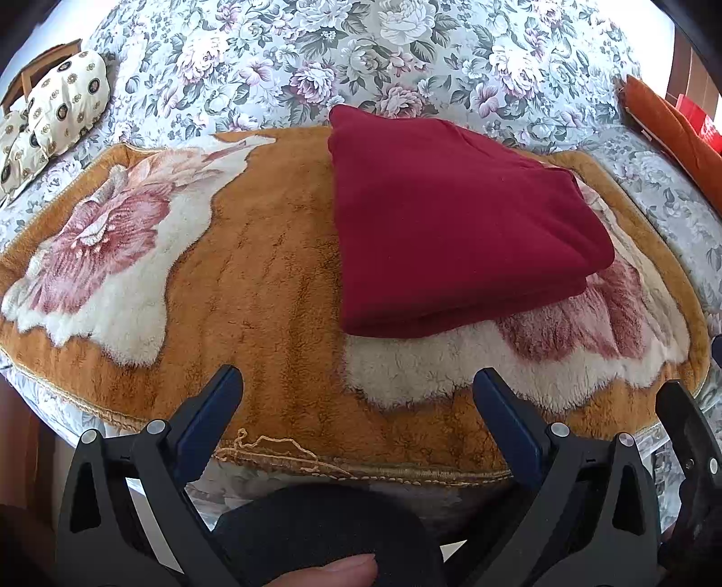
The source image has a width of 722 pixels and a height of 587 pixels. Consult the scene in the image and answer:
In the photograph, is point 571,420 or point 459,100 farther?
point 459,100

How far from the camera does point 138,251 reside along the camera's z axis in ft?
0.676

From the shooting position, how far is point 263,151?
1.123ft

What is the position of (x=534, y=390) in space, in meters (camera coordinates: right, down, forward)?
(0.113, 0.059, 0.145)

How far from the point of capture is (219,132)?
1.301 feet

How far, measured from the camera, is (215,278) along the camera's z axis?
0.192 meters

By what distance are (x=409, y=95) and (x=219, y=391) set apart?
49.9cm

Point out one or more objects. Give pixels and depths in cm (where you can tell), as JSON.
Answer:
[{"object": "dark sleeve", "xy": [325, 532]}, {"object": "dark red garment", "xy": [451, 225]}, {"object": "plush flower-patterned mat", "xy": [280, 289], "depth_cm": 18.8}]

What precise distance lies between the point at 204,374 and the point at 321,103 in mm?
453

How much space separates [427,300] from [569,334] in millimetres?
126

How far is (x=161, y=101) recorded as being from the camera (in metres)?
0.357

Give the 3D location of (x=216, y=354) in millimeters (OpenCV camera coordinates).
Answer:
(-89, 35, 158)

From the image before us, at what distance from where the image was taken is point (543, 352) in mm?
157

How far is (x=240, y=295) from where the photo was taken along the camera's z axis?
0.602 feet

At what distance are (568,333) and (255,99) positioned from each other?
554 mm

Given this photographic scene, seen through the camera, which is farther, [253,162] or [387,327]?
[253,162]

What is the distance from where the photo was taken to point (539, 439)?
0.061 metres

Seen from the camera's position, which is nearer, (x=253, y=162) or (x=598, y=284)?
(x=598, y=284)
